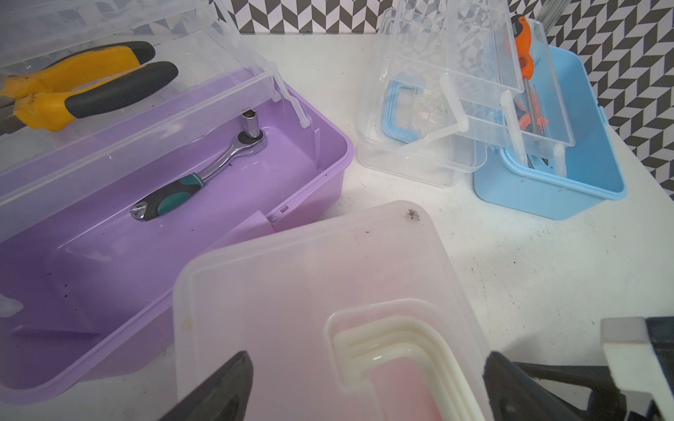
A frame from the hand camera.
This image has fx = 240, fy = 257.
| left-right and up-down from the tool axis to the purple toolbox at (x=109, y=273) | Left: 0.225 metres, then down: 0.053 metres |
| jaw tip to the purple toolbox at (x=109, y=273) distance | 0.257 metres |
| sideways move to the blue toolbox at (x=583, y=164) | Right: 0.329 metres |
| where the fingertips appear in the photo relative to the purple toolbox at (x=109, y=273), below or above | Below |
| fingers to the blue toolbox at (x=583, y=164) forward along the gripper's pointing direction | 0.268 metres |
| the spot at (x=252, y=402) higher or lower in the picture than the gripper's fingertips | Lower |
